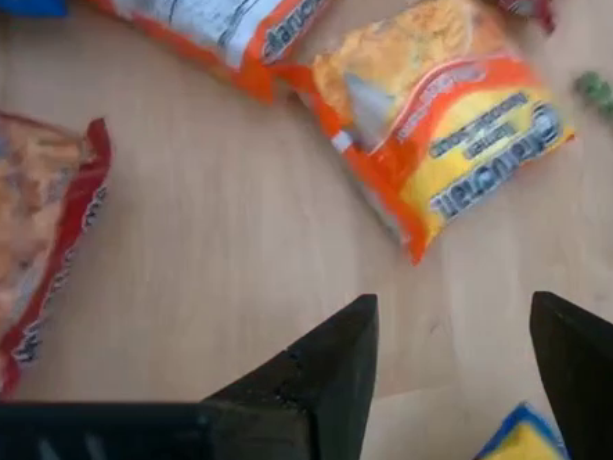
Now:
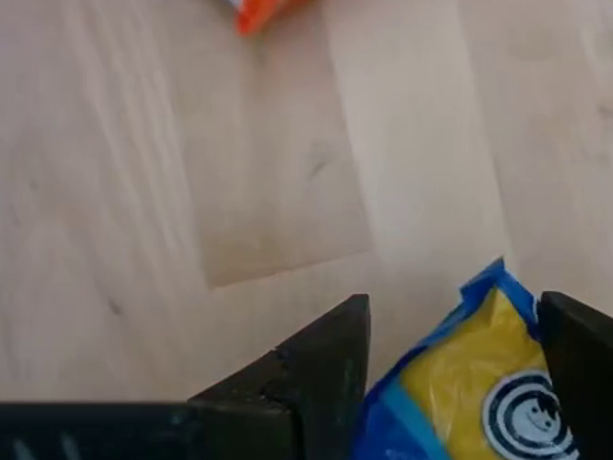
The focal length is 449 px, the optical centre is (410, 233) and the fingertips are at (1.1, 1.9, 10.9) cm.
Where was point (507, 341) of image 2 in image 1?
[534, 449]
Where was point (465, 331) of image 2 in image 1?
[506, 445]
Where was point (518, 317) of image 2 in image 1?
[541, 437]
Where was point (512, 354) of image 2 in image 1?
[538, 456]
